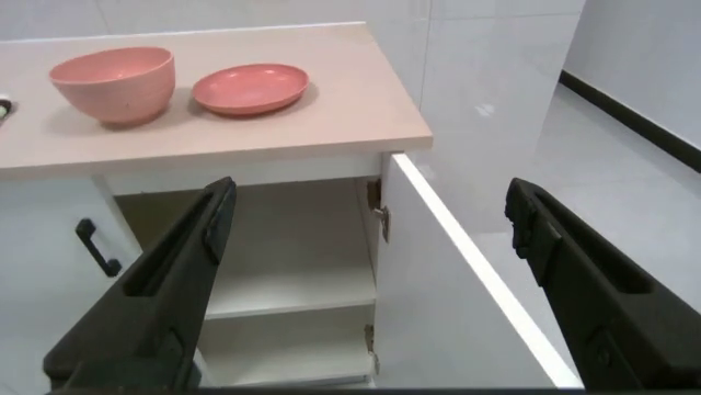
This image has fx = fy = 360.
[INFO] depth excess of the point at (654, 100) over the point at (98, 218): 117.5 cm.
[INFO] camera proximity the point at (273, 317) vs the point at (136, 124): The point at (136, 124).
[INFO] sensor-to-point at (357, 119) distance: 46.6 cm.
[INFO] the point at (98, 218)–the point at (18, 144) distance: 12.9 cm.
[INFO] depth at the point at (58, 257): 50.8 cm.
[INFO] range to the point at (18, 144): 44.5 cm.
[INFO] the point at (58, 257) distance from the point at (136, 124): 22.6 cm.
